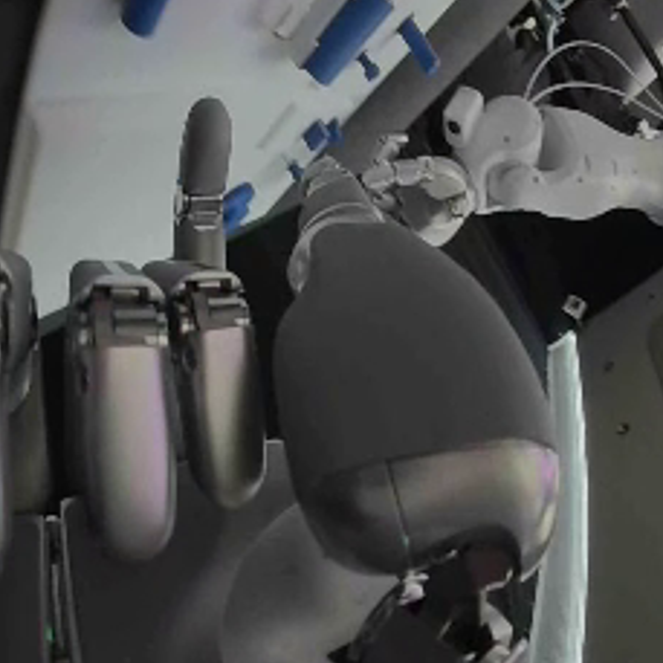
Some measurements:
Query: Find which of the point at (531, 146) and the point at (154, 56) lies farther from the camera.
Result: the point at (531, 146)
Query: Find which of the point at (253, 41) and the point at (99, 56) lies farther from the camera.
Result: the point at (253, 41)
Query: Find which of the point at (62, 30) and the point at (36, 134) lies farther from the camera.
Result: the point at (36, 134)
